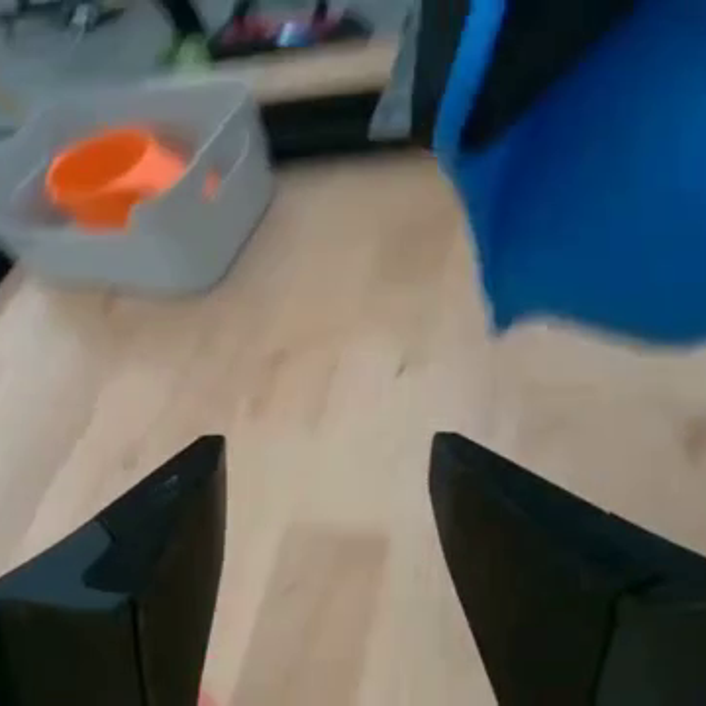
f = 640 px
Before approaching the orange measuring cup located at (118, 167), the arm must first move 123 millimeters to the left and 28 millimeters up.
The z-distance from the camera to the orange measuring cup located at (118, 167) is 467 millimeters.
